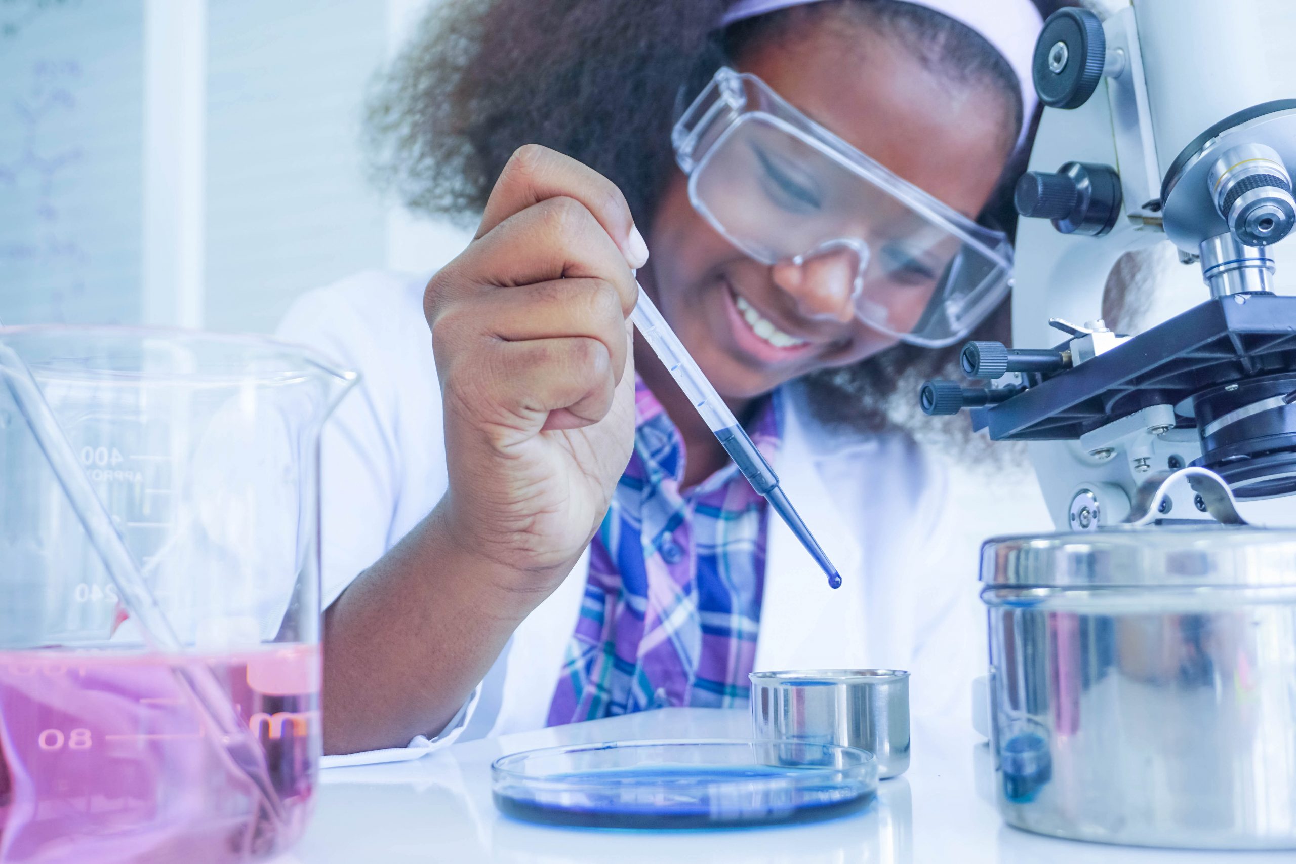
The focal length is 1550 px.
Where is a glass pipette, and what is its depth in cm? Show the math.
Position in the image: (723, 424)
Opposite edges: (638, 302), (840, 584)
Span in the image = sqrt((840 - 638)^2 + (584 - 302)^2) = 347 px
Real span ≈ 10.8 cm
Distance = focal length * real span / span in the image = 1550 * 10.8 / 347 = 48.2 cm
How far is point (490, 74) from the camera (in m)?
0.845
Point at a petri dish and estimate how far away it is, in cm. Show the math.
Position in the image: (683, 783)
Opposite edges: (491, 788), (875, 780)
Span in the image = sqrt((875 - 491)^2 + (788 - 780)^2) = 384 px
Real span ≈ 9.1 cm
Distance = focal length * real span / span in the image = 1550 * 9.1 / 384 = 36.7 cm
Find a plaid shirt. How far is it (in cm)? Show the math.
Position in the image: (670, 582)
Opposite edges: (629, 711), (774, 395)
Span in the image = sqrt((774 - 629)^2 + (711 - 395)^2) = 348 px
Real span ≈ 17.2 cm
Distance = focal length * real span / span in the image = 1550 * 17.2 / 348 = 76.6 cm
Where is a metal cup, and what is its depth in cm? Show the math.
Position in the image: (836, 710)
Opposite edges: (752, 696), (907, 723)
Span in the image = sqrt((907 - 752)^2 + (723 - 696)^2) = 157 px
Real span ≈ 4.2 cm
Distance = focal length * real span / span in the image = 1550 * 4.2 / 157 = 41.5 cm
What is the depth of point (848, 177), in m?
0.681
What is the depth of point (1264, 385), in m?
0.426
